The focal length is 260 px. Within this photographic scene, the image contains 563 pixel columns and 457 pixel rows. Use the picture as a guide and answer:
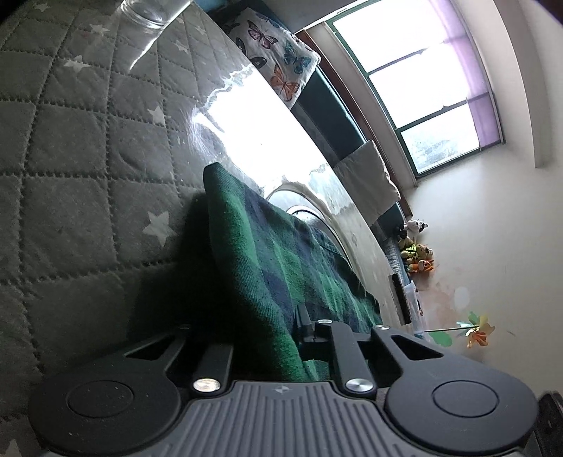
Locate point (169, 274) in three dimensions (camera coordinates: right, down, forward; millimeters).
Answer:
(-66, 16, 142)

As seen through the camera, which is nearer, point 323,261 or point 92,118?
point 92,118

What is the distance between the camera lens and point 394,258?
6.858 feet

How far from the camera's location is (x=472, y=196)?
83.35 inches

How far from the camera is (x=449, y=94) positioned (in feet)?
6.61

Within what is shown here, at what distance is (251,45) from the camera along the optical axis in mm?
1086

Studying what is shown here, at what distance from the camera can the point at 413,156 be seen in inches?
103.13

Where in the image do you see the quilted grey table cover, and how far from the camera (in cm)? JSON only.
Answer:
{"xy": [70, 158], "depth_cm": 10.3}

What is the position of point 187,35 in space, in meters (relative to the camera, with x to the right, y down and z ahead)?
(-0.133, -0.294, 0.257)

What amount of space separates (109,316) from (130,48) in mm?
236

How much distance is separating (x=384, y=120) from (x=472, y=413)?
2781 mm

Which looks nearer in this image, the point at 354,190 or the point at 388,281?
the point at 388,281

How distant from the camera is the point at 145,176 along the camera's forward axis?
0.486ft

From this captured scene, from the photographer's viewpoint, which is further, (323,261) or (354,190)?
(354,190)

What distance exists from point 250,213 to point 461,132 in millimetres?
3204

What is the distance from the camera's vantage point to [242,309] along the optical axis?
0.10m

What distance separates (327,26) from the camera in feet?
5.57

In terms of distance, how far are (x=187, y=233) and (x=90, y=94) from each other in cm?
12.8
